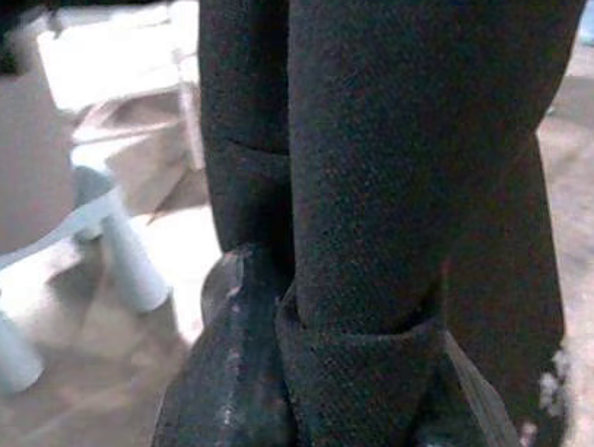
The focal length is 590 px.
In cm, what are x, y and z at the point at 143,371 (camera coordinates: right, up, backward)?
(-25.2, -24.4, -95.3)

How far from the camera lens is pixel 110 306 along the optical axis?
3.425 ft

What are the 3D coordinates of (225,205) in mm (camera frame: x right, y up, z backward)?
(-12, 3, -100)

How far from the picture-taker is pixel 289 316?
0.060 metres

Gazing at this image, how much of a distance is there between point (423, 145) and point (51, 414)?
982 millimetres

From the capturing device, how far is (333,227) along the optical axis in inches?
2.23

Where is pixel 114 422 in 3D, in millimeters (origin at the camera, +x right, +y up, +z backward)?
(-282, -309, -891)

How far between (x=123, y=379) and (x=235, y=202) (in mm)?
928

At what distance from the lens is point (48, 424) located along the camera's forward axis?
88.9cm

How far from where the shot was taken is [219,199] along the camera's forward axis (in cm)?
10.2

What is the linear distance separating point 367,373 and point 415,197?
17 mm

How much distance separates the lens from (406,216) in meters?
0.057

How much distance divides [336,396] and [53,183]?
0.801 metres

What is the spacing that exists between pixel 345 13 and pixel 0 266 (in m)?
0.845

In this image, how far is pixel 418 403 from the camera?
0.060 m

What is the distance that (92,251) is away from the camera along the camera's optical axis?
1148 millimetres

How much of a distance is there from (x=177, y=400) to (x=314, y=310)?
0.058 feet

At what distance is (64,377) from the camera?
94.7 centimetres
